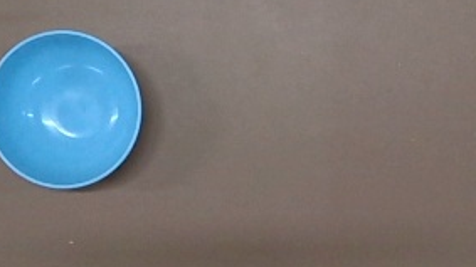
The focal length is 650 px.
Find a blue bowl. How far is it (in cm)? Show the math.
Location: (63, 108)
Edges: (7, 54), (119, 166)
Apparent size = √((119 − 7)² + (166 − 54)²) = 158 px
Physical size ≈ 13.5 cm
Distance from the camera = focal length × physical size ÷ apparent size = 650 × 13.5 ÷ 158 = 55.5 cm
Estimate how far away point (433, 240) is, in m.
0.592
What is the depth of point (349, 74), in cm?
59.1
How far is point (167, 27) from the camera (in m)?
0.594
